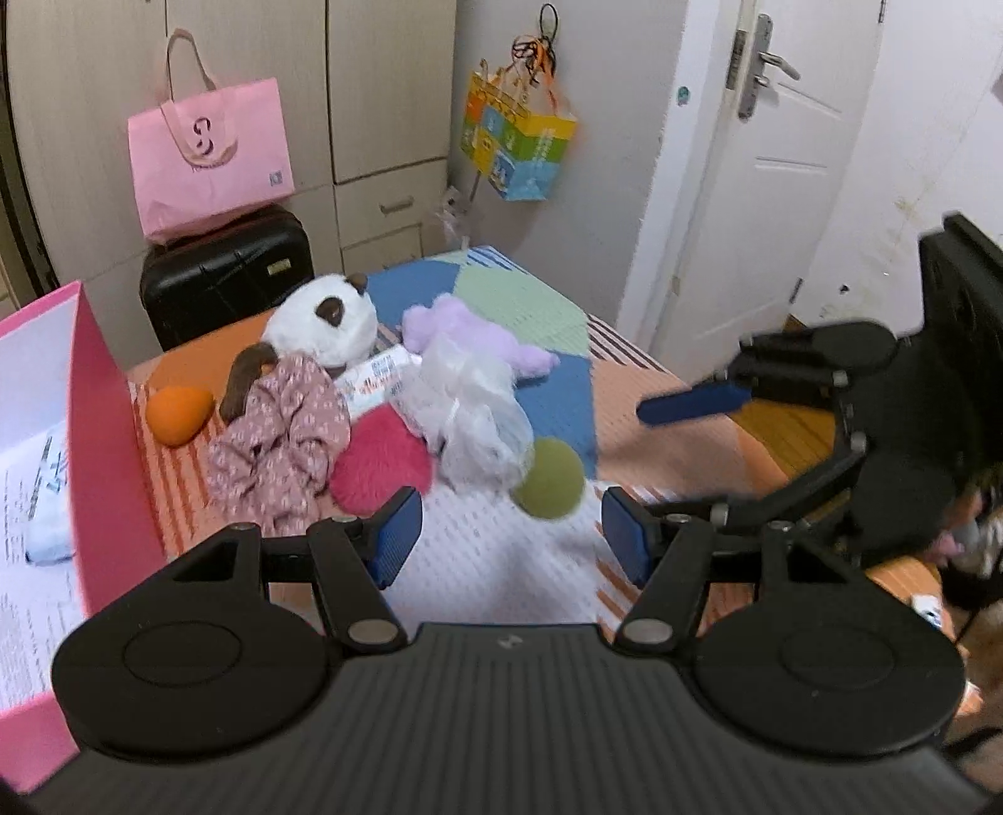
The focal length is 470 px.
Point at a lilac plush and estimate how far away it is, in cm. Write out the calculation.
Position in the image: (476, 335)
Endpoints: (403, 316), (551, 353)
Span in pixels = √((551 − 403)² + (353 − 316)²) = 153 px
Actual span ≈ 11.4 cm
Distance = focal length × actual span / span in pixels = 470 × 11.4 / 153 = 35.0 cm
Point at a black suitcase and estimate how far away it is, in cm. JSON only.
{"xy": [226, 276], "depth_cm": 73.2}
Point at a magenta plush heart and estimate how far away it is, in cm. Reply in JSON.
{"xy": [382, 467], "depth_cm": 24.5}
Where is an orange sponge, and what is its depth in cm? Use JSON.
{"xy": [178, 404], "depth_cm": 25.9}
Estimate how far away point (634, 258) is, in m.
0.85
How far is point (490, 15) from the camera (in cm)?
84.9
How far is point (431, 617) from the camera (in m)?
0.22
